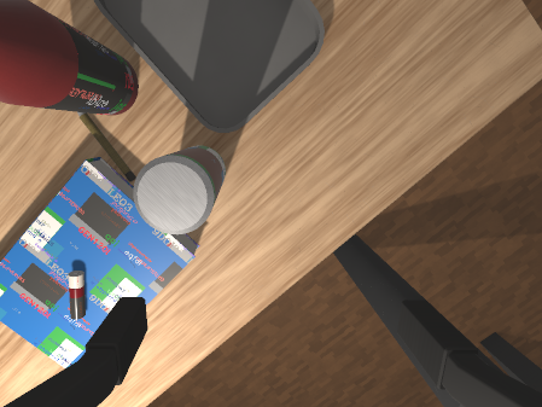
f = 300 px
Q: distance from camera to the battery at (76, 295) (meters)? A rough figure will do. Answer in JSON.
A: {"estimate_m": 0.29}
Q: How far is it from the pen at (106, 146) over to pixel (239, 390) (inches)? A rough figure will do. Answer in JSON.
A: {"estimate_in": 44}
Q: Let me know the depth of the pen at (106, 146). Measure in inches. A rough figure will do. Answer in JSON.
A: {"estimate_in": 12}
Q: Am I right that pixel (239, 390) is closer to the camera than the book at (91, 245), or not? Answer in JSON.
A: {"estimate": false}
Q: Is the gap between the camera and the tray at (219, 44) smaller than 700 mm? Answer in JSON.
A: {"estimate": true}
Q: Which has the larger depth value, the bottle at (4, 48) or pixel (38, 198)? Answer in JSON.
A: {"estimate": "pixel (38, 198)"}
